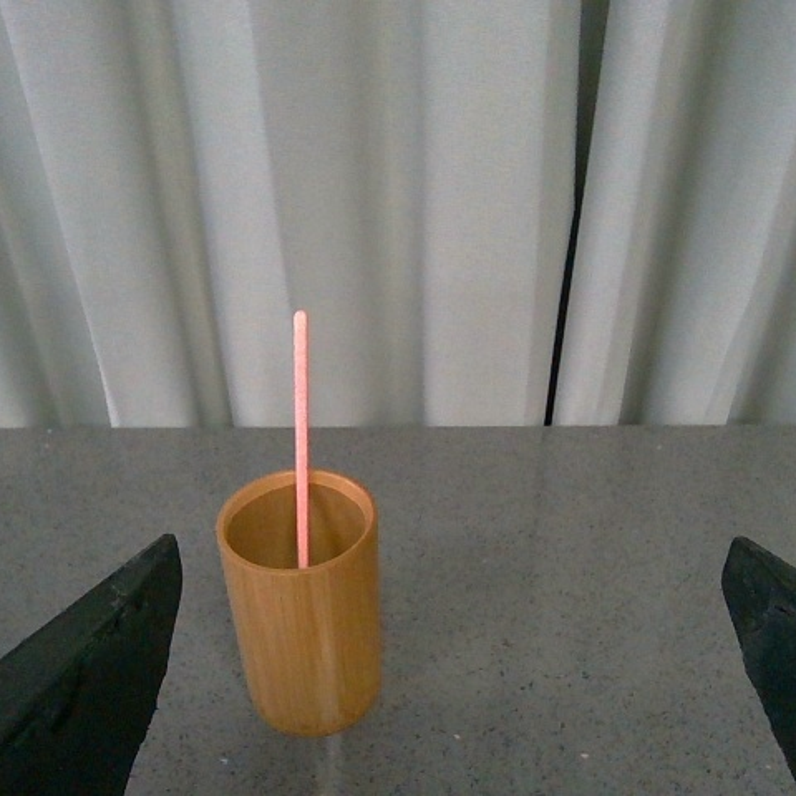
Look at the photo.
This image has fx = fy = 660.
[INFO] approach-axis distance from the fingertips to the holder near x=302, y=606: 5.7 in.
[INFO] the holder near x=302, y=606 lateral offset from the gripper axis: 1.9 in to the left.
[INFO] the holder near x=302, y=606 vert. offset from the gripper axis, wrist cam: 6.6 in down.
